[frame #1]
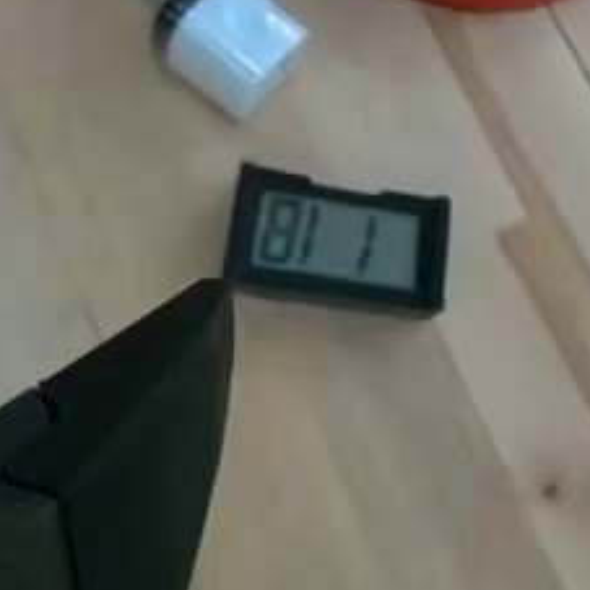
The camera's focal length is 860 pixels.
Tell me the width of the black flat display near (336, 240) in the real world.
1.3 inches
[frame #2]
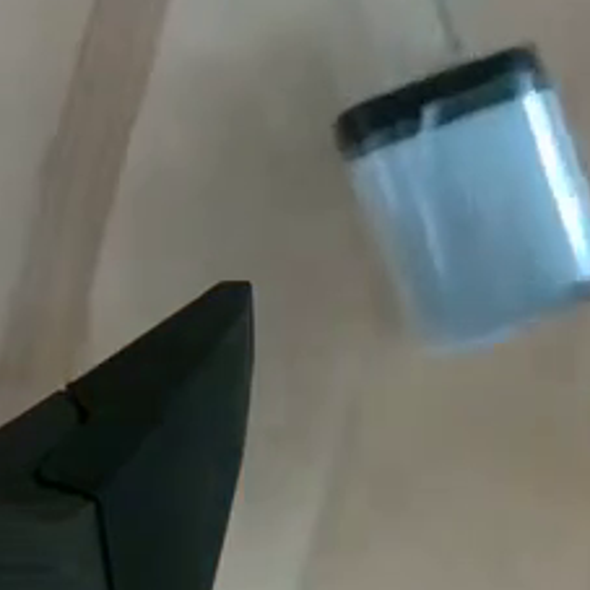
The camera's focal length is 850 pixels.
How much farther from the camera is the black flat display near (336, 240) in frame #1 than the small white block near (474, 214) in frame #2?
5.3 inches
